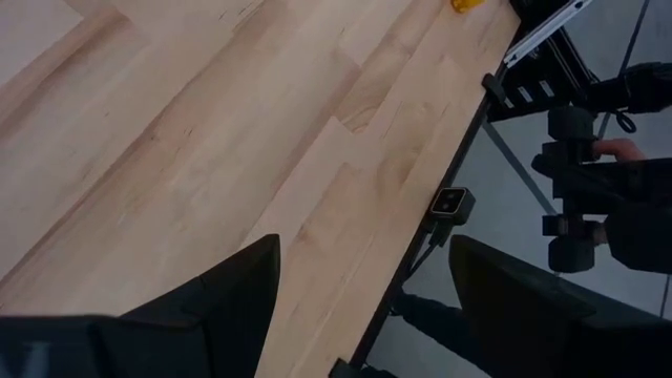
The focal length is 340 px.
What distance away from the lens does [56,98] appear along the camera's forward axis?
0.281m

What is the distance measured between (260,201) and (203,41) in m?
0.173

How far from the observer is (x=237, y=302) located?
71mm

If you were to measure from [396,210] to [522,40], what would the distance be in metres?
0.409

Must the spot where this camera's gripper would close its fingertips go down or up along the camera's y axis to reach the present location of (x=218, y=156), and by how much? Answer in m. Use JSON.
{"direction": "up", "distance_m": 0.055}

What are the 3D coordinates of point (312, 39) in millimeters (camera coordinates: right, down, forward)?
(-31, -184, 407)

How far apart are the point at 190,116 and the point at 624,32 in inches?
147.71

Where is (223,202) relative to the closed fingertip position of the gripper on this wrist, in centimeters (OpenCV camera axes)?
(-12.8, -0.9, 23.8)

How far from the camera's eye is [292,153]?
1.275 ft

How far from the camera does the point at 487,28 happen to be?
58.4cm

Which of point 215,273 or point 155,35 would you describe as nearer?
point 215,273

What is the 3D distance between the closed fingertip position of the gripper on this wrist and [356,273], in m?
0.329

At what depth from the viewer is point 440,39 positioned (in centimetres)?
52.3

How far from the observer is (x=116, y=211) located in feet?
0.983

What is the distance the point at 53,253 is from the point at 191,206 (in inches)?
4.43

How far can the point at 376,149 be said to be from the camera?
45.1 centimetres

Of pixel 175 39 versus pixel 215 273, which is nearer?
pixel 215 273

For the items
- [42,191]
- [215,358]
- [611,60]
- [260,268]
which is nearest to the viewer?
[215,358]

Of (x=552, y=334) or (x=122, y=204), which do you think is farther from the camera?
(x=122, y=204)

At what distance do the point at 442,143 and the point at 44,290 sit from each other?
19.25 inches

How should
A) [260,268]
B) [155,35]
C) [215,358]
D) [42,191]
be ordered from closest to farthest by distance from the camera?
[215,358] → [260,268] → [42,191] → [155,35]

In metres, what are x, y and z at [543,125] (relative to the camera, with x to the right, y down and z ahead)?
(1.328, -0.434, 2.183)

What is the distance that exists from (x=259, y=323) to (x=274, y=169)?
0.988 feet

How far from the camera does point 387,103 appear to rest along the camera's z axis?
0.463 metres

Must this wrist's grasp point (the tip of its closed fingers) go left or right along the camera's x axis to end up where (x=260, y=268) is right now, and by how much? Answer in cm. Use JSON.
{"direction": "left", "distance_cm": 2.9}

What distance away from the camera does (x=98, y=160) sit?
0.966ft

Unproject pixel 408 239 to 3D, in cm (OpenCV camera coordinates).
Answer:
(9.8, 6.6, 47.3)
